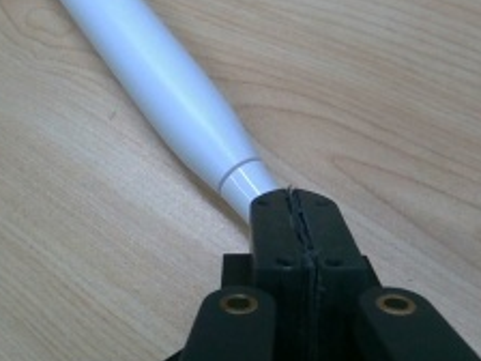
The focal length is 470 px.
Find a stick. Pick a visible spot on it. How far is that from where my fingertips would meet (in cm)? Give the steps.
Where the fingertips would meet: at (287, 224), depth ≈ 11.2 cm
Stick: at (140, 48), depth ≈ 15.8 cm
Ahead = object depth - fingertip depth = 15.8 - 11.2 = 4.6 cm
Right of the fingertips ≈ -4.6 cm
Down from the fingertips ≈ -5.7 cm
Distance = √(ahead² + right² + down²) = √(4.6² + (-4.6)² + (-5.7)²) = 8.6 cm
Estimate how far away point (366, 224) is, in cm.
14.3
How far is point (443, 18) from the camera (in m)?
0.171
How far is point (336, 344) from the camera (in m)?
0.078
